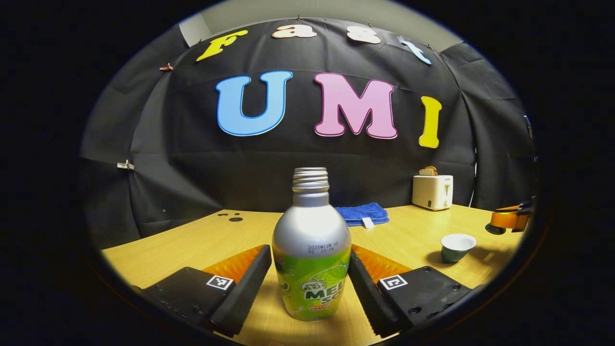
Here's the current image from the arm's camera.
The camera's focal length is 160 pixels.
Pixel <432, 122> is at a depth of 0.50 metres.
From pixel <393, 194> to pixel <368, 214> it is 0.20 metres.
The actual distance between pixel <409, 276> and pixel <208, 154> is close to 0.63 metres.
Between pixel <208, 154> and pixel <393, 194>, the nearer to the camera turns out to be pixel <208, 154>.
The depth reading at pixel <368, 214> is 0.46 metres.
